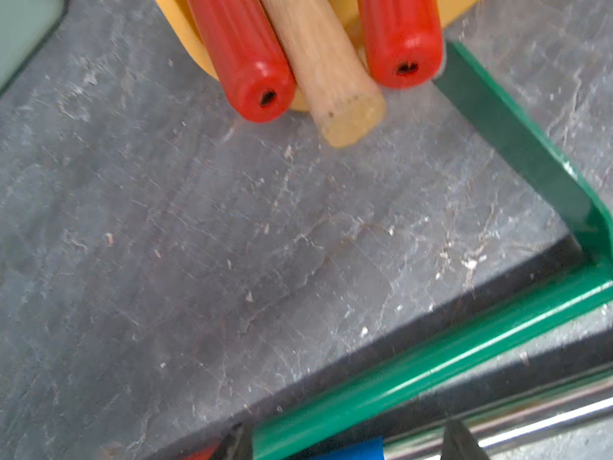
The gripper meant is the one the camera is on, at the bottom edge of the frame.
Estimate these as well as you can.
lateral gap from the fingertips to the small hoe: Right 49 mm.
lateral gap from the fingertips to the red-gripped handles: Left 43 mm.
the small hoe forward distance from tips along the approach axis: 77 mm.
